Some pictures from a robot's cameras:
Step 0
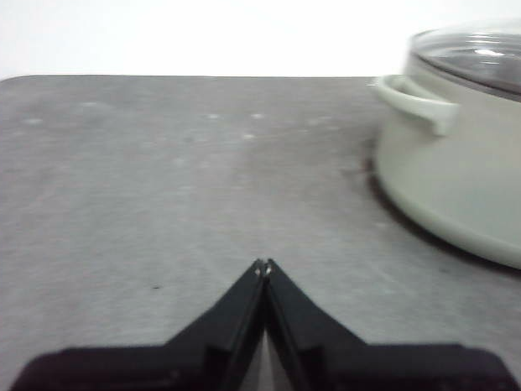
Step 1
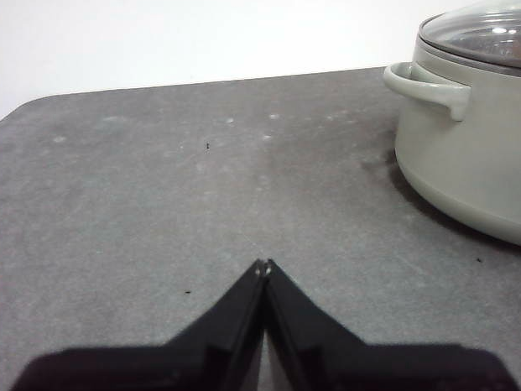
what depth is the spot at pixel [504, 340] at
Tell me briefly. Depth: 9.2 inches.
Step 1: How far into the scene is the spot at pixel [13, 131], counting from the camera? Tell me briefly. Somewhere near 22.7 inches.
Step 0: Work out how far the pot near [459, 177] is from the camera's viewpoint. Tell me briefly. Approximately 10.8 inches.
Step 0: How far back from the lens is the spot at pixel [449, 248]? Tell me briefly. I'd estimate 12.8 inches.
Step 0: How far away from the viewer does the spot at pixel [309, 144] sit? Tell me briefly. It's 19.1 inches away.
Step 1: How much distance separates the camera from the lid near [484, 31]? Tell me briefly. 14.8 inches, roughly.
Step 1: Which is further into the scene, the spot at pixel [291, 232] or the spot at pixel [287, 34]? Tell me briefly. I'd go with the spot at pixel [287, 34].
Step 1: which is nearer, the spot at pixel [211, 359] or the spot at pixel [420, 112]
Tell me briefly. That would be the spot at pixel [211, 359].
